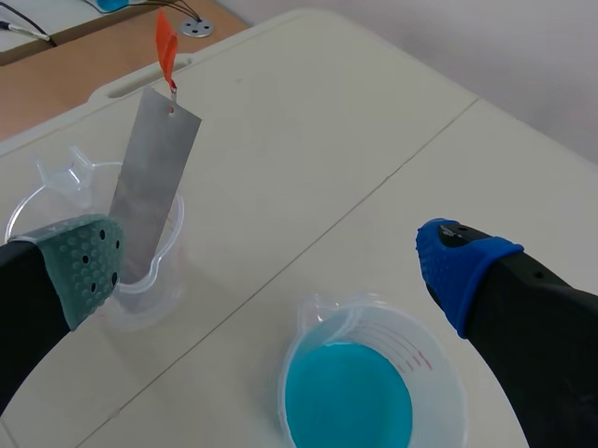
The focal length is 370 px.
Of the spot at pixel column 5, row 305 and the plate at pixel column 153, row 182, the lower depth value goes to the spot at pixel column 5, row 305.
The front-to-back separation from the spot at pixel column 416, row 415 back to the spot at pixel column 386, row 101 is 20.1 centimeters.
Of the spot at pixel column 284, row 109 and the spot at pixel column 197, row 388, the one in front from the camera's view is the spot at pixel column 197, row 388.
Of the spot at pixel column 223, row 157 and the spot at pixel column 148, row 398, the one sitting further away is the spot at pixel column 223, row 157.
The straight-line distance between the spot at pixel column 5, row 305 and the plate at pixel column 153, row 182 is 15.7 centimeters.
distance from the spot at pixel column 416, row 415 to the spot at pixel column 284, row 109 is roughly 31.4 centimeters
